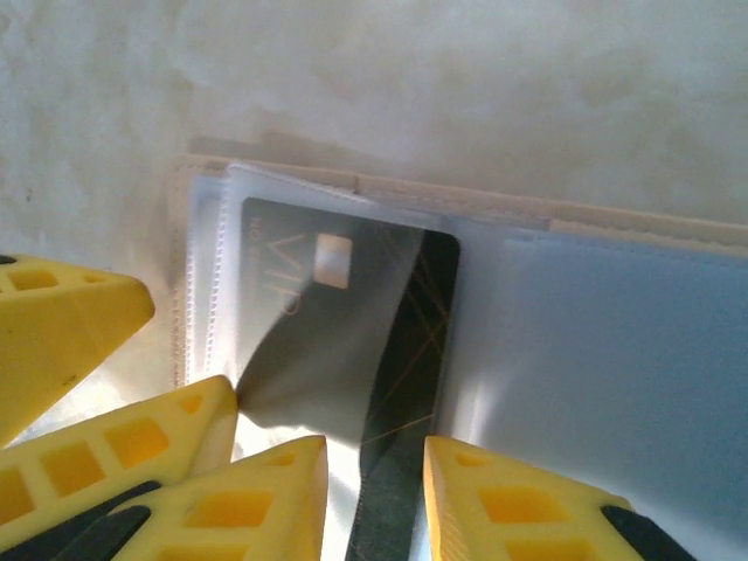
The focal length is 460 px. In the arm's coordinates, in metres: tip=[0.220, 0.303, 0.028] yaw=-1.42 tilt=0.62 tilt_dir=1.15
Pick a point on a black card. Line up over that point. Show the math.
Black card: at (317, 329)
Going straight down, the gripper lands at: (404, 436)
Offset right in the image ≈ -0.023 m
Offset up in the image ≈ 0.022 m
Image right, in the arm's axes = (cos(yaw), sin(yaw)) = (cos(-1.42), sin(-1.42)) = (0.150, -0.989)
Image up, in the arm's axes = (-sin(yaw), cos(yaw)) = (0.989, 0.150)
Move = offset right · image right + offset up · image up = -0.023 · (0.150, -0.989) + 0.022 · (0.989, 0.150) = (0.018, 0.026) m
Target = tip + move = (0.220, 0.303) + (0.018, 0.026) = (0.238, 0.329) m
Length of the move = √(0.018² + 0.026²) = 0.032 m
Lined up before moving (within 0.02 m)? 0.032 ≥ 0.02, so no
